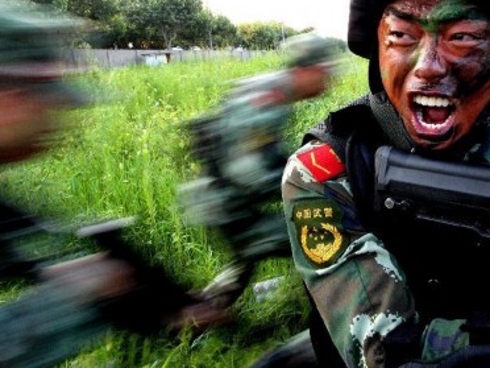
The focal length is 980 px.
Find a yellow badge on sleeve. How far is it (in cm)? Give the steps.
Location: (319, 230)
Endpoints: (310, 199), (329, 261)
Apparent size = sqrt((329 - 310)^2 + (261 - 199)^2) = 65 px
Real size ≈ 8.7 cm
Distance from the camera = focal length * real size / apparent size = 980 * 8.7 / 65 = 131.2 cm
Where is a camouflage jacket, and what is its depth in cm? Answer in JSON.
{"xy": [387, 292], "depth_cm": 127.7}
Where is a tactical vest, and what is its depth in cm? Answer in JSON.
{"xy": [420, 248], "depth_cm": 136.0}
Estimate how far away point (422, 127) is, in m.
1.349
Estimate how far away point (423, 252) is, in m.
1.361
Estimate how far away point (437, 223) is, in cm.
130.9
